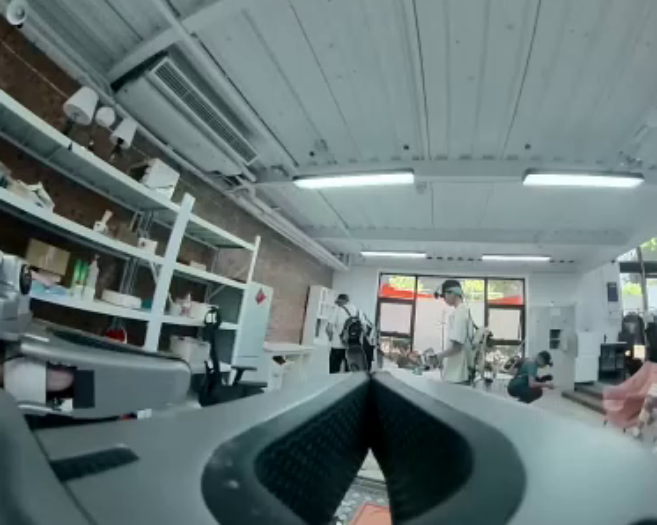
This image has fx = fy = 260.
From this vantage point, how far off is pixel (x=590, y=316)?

3.7 m

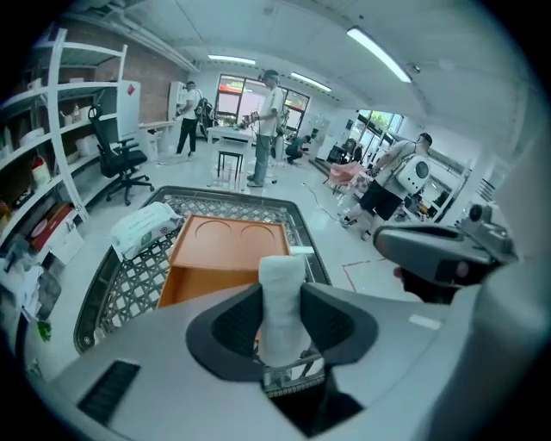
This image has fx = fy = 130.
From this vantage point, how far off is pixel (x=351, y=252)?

1.5 m

